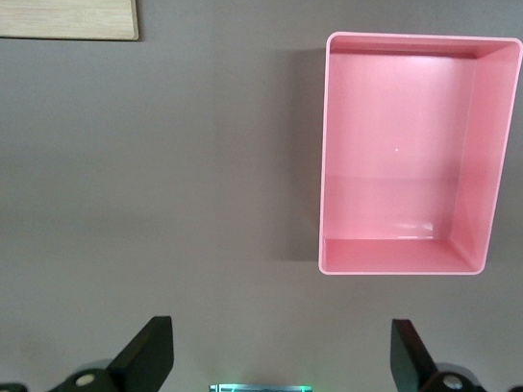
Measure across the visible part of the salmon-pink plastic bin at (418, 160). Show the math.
Actual size ≈ 25.4 cm
Edge pixels: (322, 152), (504, 159)
Size in the image = sqrt((504 - 322)^2 + (159 - 152)^2) = 182 px
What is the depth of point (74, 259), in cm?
61.7
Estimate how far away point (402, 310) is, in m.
0.668
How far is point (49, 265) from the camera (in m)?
0.618
